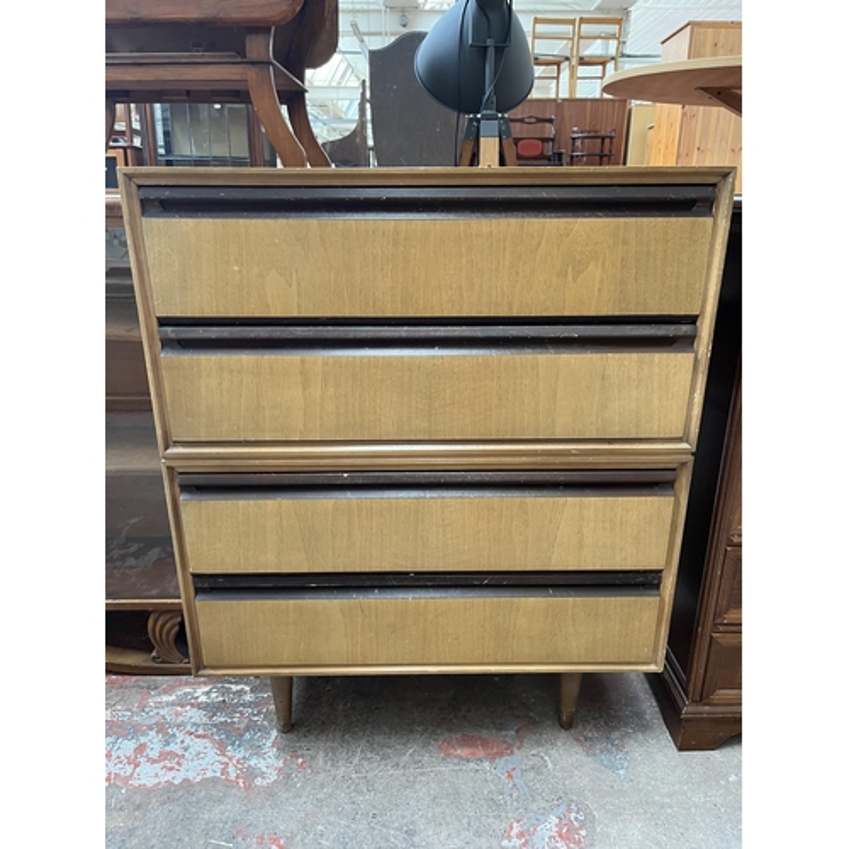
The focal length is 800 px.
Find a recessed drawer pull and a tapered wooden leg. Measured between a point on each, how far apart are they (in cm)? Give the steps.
Recessed drawer pull: pixel (430, 201), depth ~ 103.5 cm
Tapered wooden leg: pixel (274, 118), depth ~ 122.4 cm
Difference in the image plane ~ 29.9 cm
Depth difference = 122.4 - 103.5 = 18.9 cm
Distance = sqrt(difference in the image plane**2 + depth difference**2) = sqrt(29.9**2 + 18.9**2) = 35.4 cm
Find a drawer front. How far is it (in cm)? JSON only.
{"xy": [428, 265], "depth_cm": 104.7}
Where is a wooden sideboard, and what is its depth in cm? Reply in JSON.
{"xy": [427, 408], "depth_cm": 109.7}
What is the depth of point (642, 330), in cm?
107.6
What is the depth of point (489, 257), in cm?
104.5
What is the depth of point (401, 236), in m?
1.037
